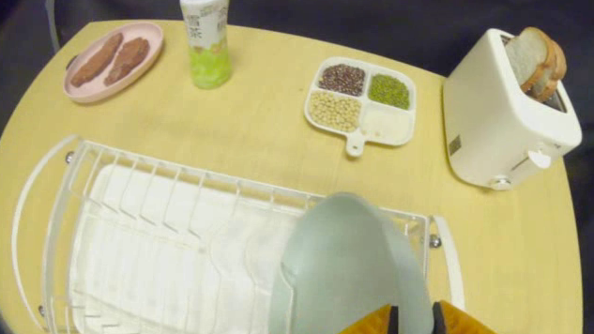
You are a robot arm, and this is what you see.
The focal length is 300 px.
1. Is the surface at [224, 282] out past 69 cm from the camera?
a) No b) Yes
a) No
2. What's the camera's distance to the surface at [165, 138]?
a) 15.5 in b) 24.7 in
a) 15.5 in
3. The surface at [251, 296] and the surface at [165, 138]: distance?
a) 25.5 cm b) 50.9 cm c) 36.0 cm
a) 25.5 cm
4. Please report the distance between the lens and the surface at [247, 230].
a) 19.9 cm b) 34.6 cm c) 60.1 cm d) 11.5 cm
b) 34.6 cm
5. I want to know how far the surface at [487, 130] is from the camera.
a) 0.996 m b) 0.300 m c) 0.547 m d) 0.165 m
b) 0.300 m
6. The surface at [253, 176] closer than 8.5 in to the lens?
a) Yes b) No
b) No
